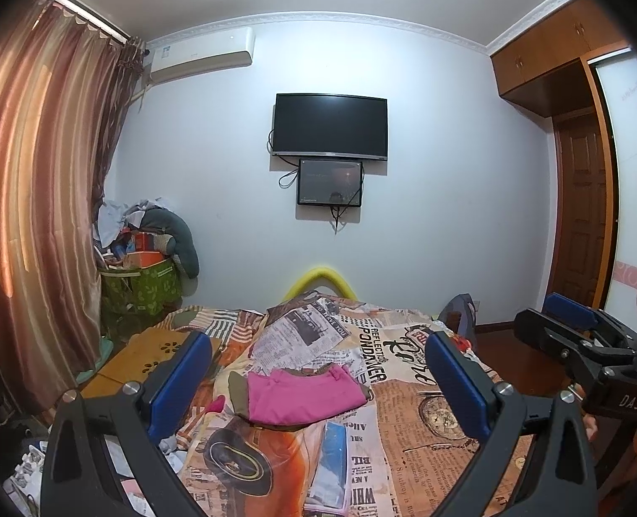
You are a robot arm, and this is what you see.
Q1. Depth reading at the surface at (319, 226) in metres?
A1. 1.67

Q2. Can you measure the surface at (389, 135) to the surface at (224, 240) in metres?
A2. 1.33

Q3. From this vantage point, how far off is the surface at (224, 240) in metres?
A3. 1.68

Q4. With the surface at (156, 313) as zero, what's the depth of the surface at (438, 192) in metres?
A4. 0.28

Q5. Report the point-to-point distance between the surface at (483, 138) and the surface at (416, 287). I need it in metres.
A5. 1.29

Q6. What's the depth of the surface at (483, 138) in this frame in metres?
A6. 1.53

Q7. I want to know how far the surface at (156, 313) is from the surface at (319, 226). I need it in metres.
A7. 1.19

